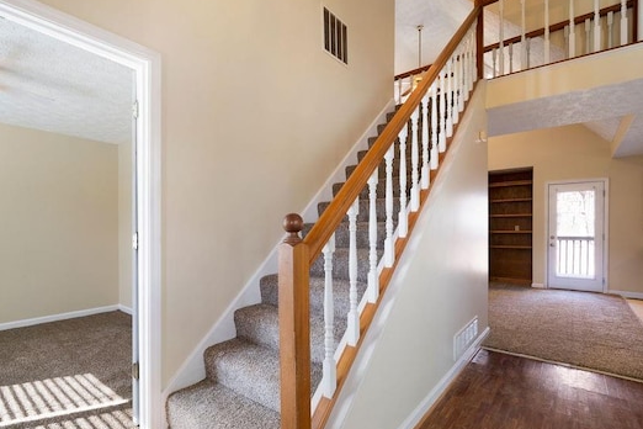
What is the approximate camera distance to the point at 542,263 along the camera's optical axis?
587 centimetres

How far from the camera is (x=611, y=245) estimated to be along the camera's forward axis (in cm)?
531

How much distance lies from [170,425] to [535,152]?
6896mm

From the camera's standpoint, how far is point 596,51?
2.69 meters

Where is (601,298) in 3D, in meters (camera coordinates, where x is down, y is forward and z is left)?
(1.32, 4.91, -4.33)

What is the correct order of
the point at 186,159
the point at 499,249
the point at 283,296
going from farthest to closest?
the point at 499,249 > the point at 186,159 > the point at 283,296

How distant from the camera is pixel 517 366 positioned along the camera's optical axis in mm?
2533

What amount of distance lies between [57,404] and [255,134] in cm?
218

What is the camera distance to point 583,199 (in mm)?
5608

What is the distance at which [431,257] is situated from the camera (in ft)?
6.30

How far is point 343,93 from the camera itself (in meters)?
3.14

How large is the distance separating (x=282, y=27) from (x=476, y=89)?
1786 millimetres

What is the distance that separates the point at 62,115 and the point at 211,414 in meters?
3.57

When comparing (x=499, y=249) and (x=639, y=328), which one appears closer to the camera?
(x=639, y=328)

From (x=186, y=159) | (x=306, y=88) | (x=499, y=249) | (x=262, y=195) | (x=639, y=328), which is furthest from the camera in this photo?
(x=499, y=249)

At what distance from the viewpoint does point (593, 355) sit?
2737mm

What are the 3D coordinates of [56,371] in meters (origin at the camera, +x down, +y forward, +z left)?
(1.24, 2.39, 2.10)

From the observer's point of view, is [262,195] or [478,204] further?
[478,204]

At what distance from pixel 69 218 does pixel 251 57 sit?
3457 millimetres

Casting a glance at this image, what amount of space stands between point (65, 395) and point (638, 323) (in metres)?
5.65

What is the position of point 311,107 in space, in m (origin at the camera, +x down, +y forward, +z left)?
(-0.91, 2.75, 0.09)

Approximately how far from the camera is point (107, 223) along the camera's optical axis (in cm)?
436
